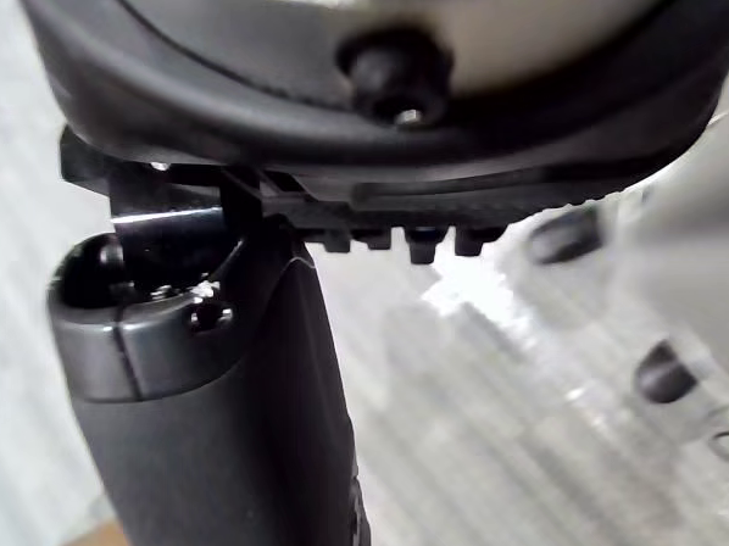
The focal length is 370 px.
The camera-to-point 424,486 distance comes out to 610 mm.
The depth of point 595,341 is 565 mm.
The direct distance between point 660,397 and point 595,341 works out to 118 mm.
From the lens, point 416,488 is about 613 mm away.
